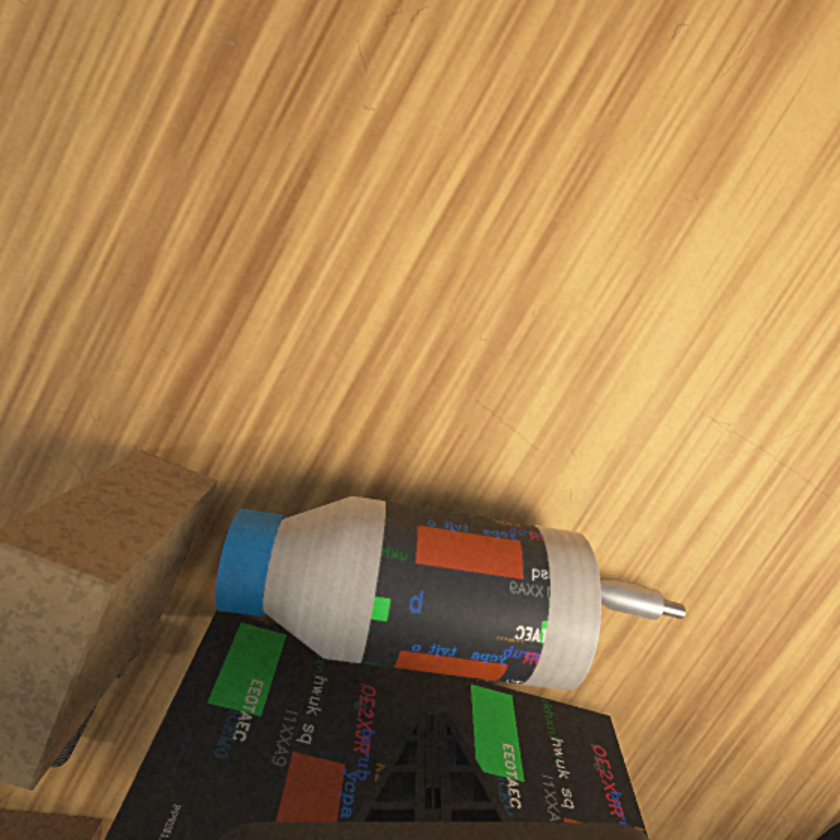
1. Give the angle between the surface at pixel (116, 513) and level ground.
90°
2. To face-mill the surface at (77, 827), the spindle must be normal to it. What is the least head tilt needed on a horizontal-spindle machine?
0°
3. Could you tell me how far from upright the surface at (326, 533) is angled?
29°
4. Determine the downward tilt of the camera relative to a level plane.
78°
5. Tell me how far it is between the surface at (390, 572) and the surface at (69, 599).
7 centimetres
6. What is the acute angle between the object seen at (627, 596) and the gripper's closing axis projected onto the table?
17°
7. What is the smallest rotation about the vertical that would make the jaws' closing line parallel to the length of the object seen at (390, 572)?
11°
